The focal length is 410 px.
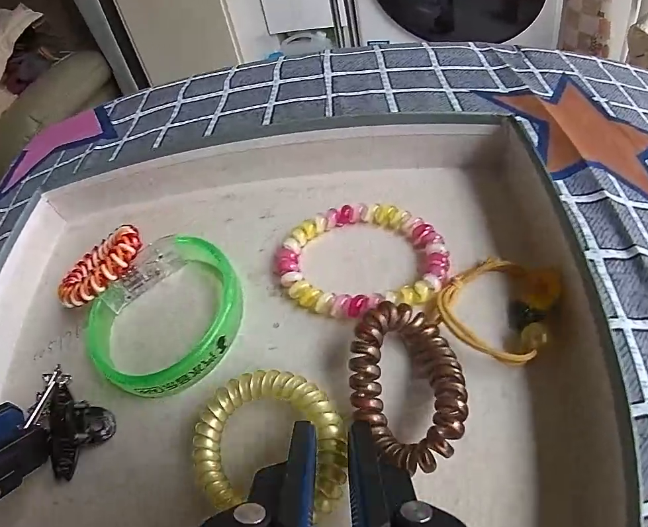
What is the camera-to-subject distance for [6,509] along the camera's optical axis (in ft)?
0.410

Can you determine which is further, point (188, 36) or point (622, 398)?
point (188, 36)

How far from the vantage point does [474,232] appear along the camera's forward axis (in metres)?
0.180

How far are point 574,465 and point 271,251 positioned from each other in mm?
155

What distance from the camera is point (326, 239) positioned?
18.8 cm

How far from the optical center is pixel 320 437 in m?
0.120

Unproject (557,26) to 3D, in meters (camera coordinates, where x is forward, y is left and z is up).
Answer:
(0.917, -0.675, 0.743)

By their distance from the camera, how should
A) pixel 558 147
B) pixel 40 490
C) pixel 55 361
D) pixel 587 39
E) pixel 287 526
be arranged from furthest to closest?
pixel 587 39, pixel 558 147, pixel 55 361, pixel 40 490, pixel 287 526

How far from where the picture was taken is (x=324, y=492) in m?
0.109

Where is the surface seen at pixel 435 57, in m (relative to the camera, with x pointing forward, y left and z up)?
(0.302, -0.090, 0.175)

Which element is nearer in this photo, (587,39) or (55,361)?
(55,361)

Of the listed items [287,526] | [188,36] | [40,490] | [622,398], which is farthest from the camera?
[188,36]

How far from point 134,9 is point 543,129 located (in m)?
0.953

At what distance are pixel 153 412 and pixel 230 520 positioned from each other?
9.6 cm

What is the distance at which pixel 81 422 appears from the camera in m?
0.136

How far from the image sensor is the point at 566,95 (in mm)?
257

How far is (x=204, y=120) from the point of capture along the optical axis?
29.2 cm

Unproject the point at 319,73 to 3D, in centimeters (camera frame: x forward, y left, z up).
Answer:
(30.9, 0.4, 15.7)

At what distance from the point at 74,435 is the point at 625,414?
200 mm

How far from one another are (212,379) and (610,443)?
14.6 centimetres

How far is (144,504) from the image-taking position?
0.124 meters

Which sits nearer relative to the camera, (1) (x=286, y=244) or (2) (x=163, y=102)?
(1) (x=286, y=244)

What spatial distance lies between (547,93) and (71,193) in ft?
1.128
